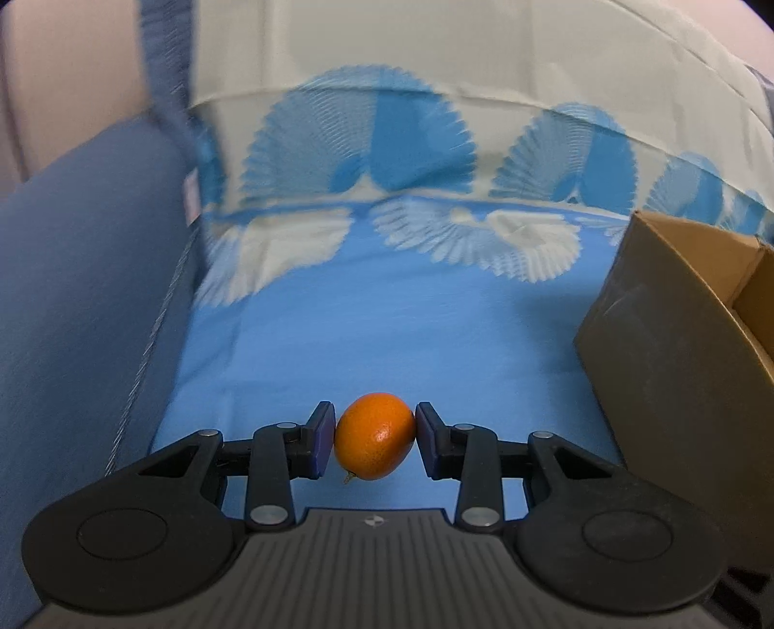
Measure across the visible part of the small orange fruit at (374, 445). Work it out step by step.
True span ~ 3.6 cm
Opposite edges: (371, 393), (377, 479)
Span in pixels = sqrt((377 - 371)**2 + (479 - 393)**2) = 86 px
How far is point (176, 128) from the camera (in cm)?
31.0
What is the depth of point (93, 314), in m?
0.167
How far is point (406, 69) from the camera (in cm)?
33.1
